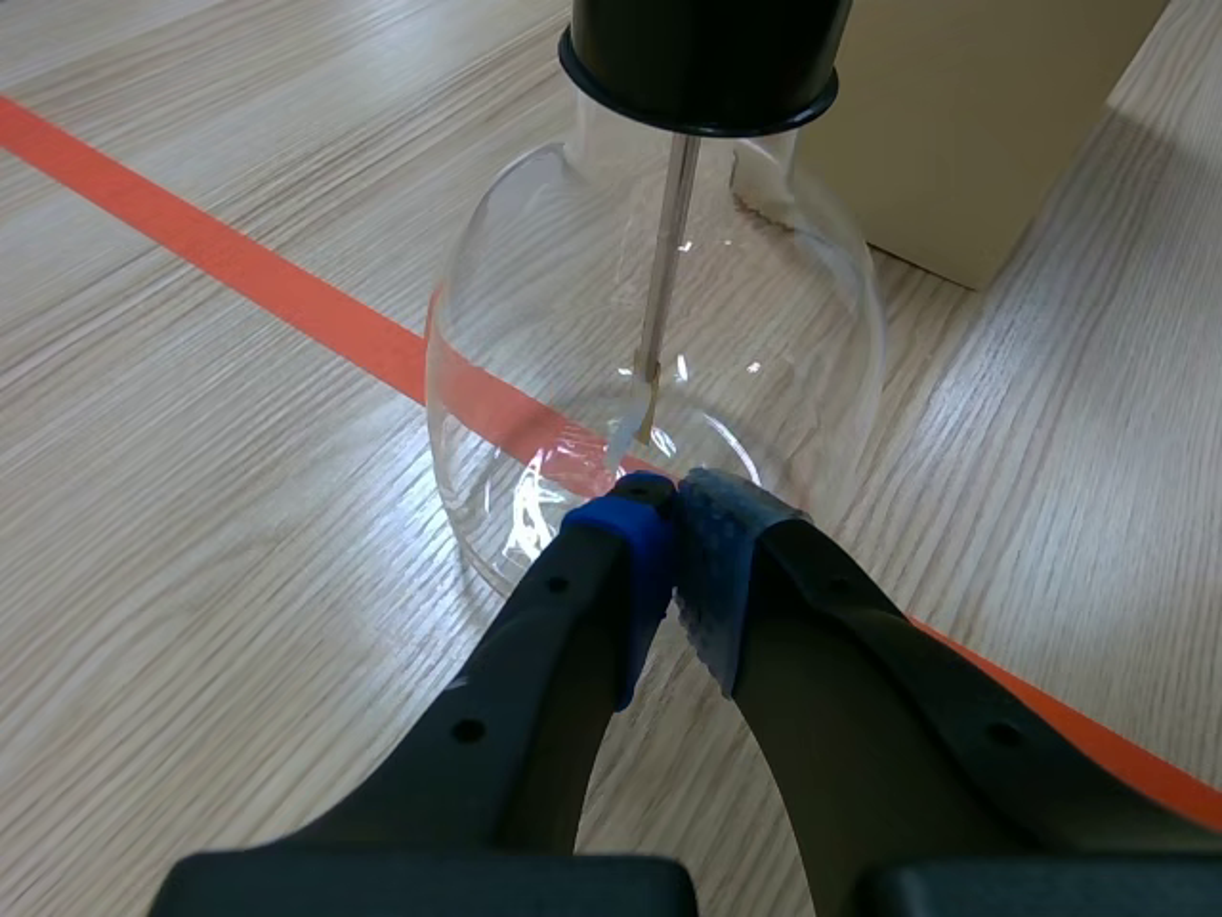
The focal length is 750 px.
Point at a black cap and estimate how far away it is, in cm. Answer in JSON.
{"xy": [701, 60], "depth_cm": 9.1}
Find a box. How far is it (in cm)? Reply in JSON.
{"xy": [957, 113], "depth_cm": 22.4}
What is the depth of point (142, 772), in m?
0.155
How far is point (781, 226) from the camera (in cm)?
12.0
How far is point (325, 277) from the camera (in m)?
0.241
